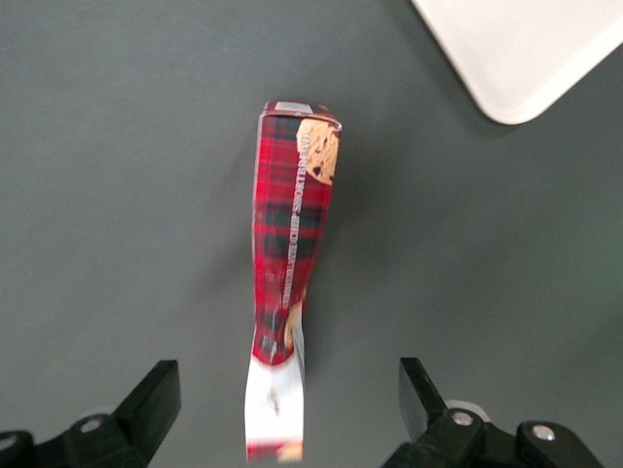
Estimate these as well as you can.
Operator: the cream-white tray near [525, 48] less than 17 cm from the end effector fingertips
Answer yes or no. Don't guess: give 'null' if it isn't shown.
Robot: no
